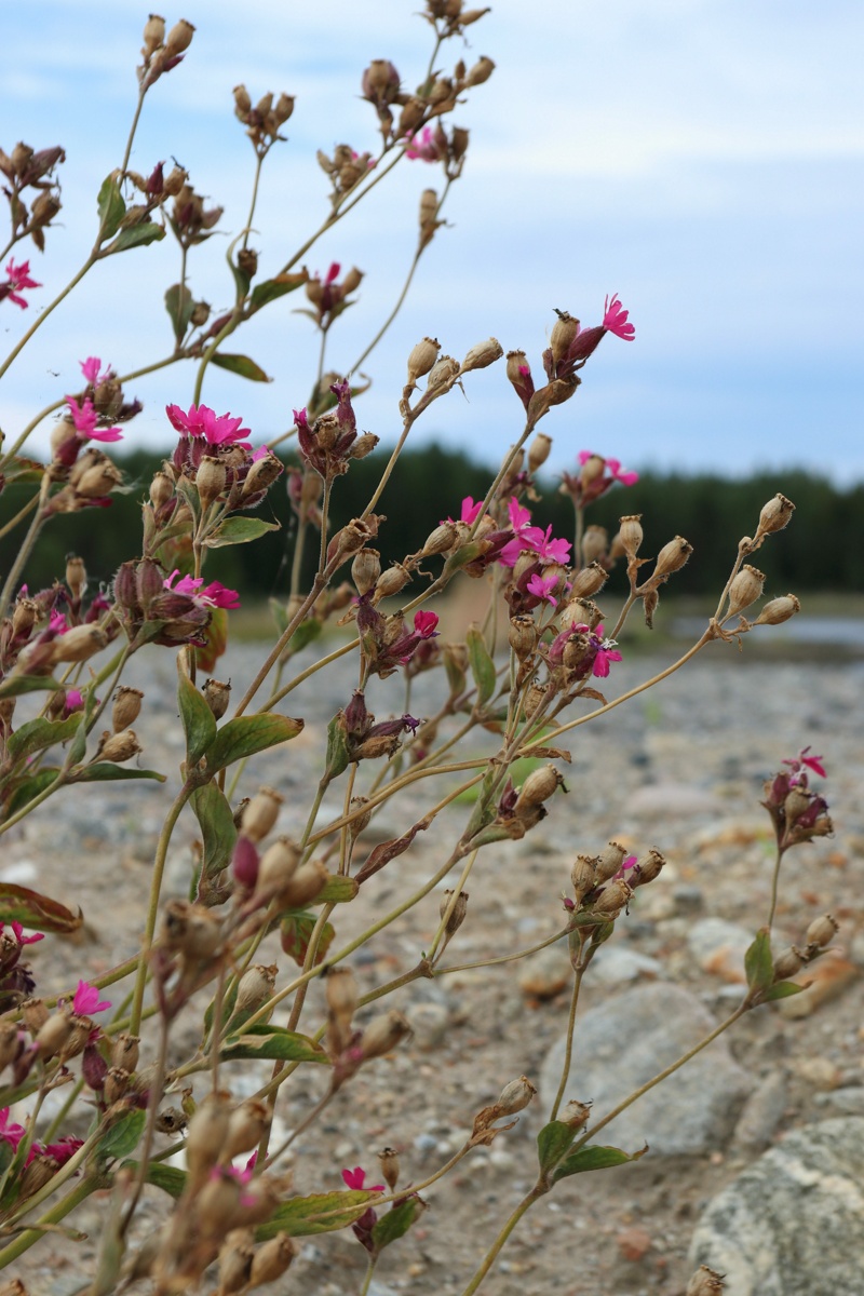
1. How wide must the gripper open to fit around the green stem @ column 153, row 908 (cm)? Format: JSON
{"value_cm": 0.3}
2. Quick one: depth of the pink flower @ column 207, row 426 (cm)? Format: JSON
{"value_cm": 50.3}
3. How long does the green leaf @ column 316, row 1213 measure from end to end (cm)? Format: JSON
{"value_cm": 3.1}
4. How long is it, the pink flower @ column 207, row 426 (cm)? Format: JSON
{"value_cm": 2.4}
